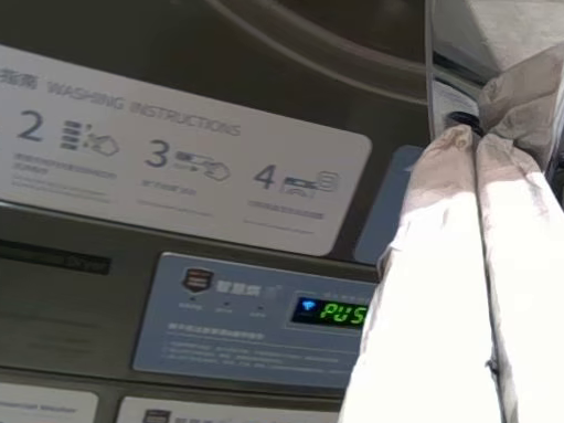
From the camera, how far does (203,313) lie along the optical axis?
50.5 cm

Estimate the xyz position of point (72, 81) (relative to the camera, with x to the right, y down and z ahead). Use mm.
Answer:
(-109, -70, 410)

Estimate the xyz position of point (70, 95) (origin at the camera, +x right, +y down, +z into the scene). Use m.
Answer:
(-0.112, -0.063, 0.414)

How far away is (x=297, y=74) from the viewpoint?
1.373ft

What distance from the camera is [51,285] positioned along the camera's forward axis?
0.483 meters

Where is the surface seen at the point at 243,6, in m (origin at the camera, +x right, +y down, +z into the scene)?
(-0.020, -0.112, 0.401)

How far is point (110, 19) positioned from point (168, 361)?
0.799 ft

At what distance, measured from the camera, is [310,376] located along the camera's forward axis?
55.3 centimetres

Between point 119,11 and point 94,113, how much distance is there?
60 millimetres

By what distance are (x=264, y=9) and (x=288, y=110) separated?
0.194ft

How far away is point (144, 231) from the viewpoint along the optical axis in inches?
18.35

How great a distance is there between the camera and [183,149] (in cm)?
43.7

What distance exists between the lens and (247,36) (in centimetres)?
40.5

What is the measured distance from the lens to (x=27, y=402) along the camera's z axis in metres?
0.539

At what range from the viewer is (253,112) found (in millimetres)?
428

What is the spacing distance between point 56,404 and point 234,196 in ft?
0.691

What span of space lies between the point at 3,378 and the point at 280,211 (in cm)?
22.3
